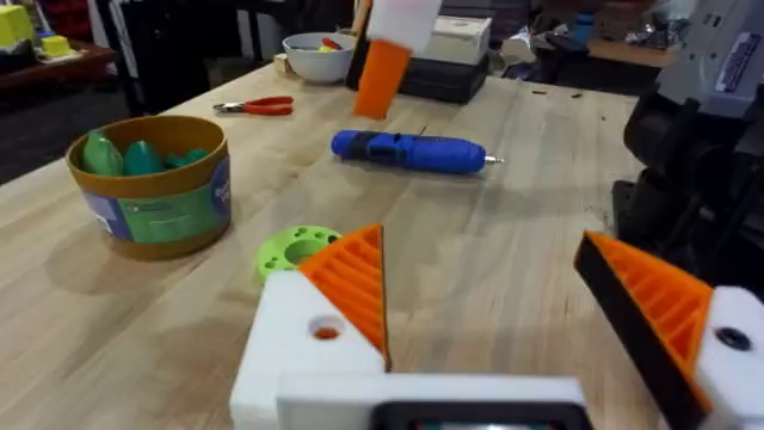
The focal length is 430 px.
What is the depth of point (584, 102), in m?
0.82
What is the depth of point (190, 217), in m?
0.41
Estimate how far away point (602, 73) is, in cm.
166.9
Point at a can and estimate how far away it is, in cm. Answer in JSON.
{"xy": [152, 185], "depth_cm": 36.8}
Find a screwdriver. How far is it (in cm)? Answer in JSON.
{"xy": [406, 151], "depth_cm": 56.4}
